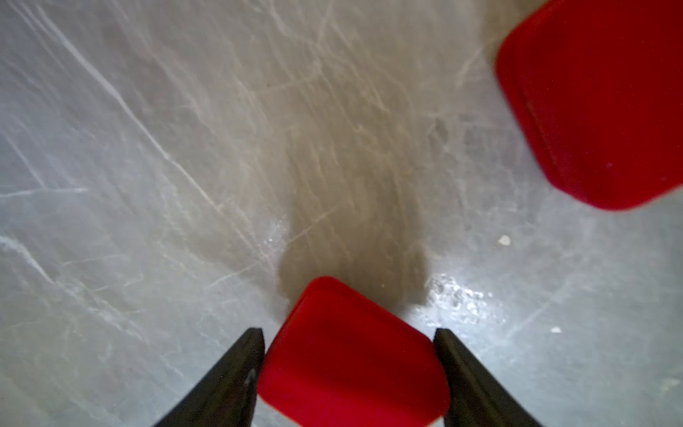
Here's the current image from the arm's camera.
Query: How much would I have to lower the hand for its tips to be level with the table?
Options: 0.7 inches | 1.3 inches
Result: 0.7 inches
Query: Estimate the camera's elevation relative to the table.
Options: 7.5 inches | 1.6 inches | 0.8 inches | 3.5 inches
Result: 3.5 inches
